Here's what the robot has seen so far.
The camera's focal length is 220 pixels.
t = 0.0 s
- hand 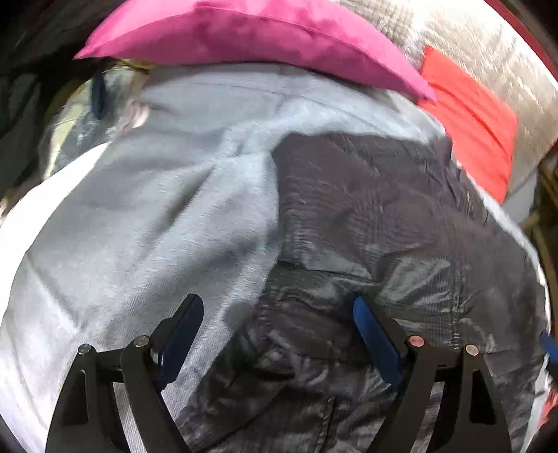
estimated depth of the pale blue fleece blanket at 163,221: 14.9 cm
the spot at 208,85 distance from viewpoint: 21.2 cm
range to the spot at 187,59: 17.7 cm
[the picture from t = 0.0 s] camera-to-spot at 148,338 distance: 6.8 cm
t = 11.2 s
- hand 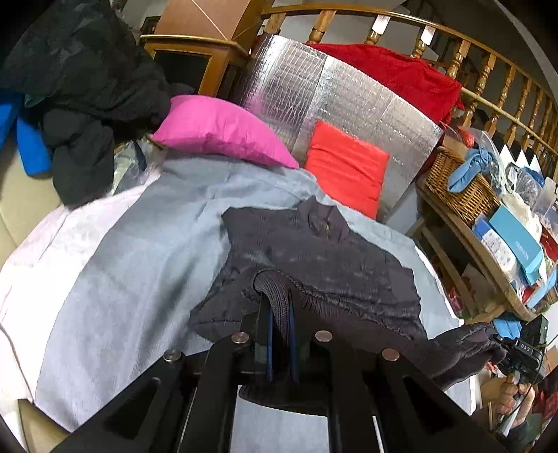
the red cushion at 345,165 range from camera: 93.3 cm
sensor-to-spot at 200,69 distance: 66.1 cm
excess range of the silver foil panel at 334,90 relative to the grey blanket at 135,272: 55.4 cm
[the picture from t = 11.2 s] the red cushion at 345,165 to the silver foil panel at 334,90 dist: 36.9 cm
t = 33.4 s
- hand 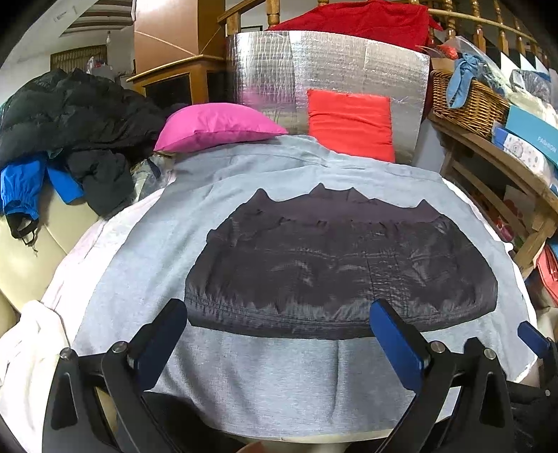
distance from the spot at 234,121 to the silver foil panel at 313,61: 59.2 cm
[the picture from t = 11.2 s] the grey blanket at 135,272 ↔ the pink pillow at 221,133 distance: 36.5 cm
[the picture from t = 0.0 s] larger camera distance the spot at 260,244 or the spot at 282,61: The spot at 282,61
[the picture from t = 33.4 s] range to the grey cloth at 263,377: 22.5 cm
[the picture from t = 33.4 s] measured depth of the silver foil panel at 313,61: 80.9 cm
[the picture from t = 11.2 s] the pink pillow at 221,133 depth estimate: 48.5 cm
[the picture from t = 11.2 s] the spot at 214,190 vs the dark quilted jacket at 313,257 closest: The dark quilted jacket at 313,257
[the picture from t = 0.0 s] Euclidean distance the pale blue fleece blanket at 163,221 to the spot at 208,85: 17.7 cm
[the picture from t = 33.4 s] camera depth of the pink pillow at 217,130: 57.2 cm
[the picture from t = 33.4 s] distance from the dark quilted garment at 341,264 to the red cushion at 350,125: 77.5 cm
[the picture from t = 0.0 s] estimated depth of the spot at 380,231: 13.5 cm
